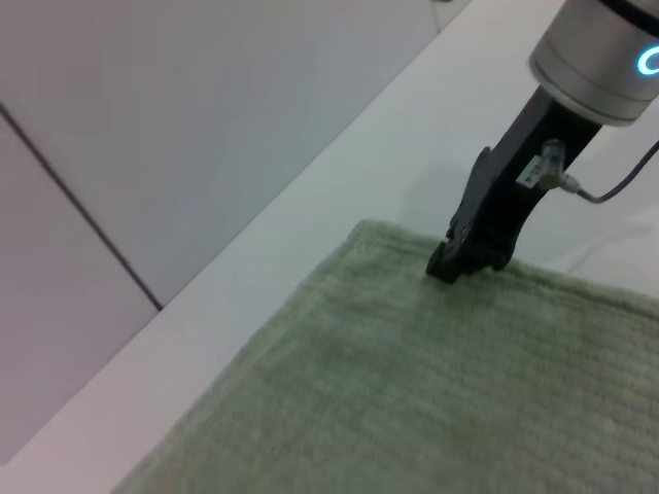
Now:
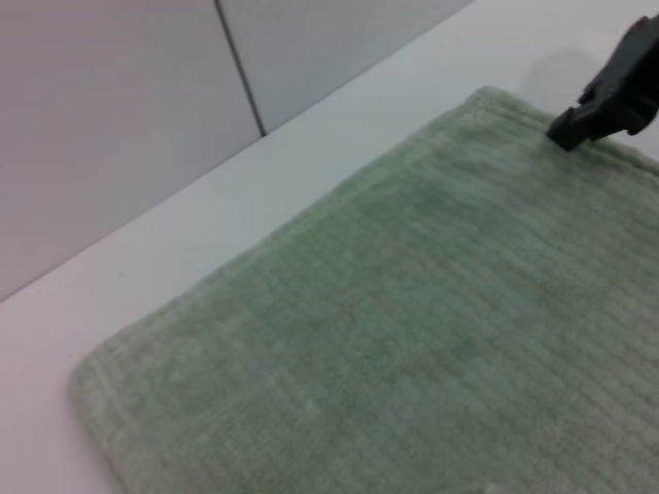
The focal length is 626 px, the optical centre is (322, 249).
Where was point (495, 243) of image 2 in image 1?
[400, 389]
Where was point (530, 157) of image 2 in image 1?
[418, 286]
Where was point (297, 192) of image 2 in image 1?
[197, 371]
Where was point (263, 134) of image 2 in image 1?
[158, 308]
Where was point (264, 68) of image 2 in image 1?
[140, 251]
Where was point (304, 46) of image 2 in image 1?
[177, 220]
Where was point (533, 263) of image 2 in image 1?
[440, 405]
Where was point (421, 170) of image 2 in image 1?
[316, 320]
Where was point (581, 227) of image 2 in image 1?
[479, 354]
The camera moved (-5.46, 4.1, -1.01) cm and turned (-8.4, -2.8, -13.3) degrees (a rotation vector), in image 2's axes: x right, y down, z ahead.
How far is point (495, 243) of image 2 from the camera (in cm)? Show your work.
In image 1: (400, 389)
Lens distortion: small
With the camera's turn undone = (400, 389) rotated by (8.4, 2.8, 13.3) degrees = (406, 314)
Shift in x = 406 - 495 = -89 px
Pixels from centre = 406 - 322 = 84 px
Depth = (focal length × move right - pixels from centre × move ahead) / shift = (626 × (-5.46) - 84 × (-1.01)) / (-89) = (-3417.96 - (-84.84)) / (-89) = -3333.12 / (-89) = 37.5 cm
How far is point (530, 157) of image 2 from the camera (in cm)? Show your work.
In image 1: (418, 286)
Lens distortion: small
With the camera's turn undone = (418, 286) rotated by (8.4, 2.8, 13.3) degrees = (449, 220)
Shift in x = 449 - 530 = -81 px
Pixels from centre = 449 - 322 = 127 px
Depth = (focal length × move right - pixels from centre × move ahead) / shift = (626 × (-5.46) - 127 × (-1.01)) / (-81) = (-3417.96 - (-128.27)) / (-81) = -3289.69 / (-81) = 40.6 cm
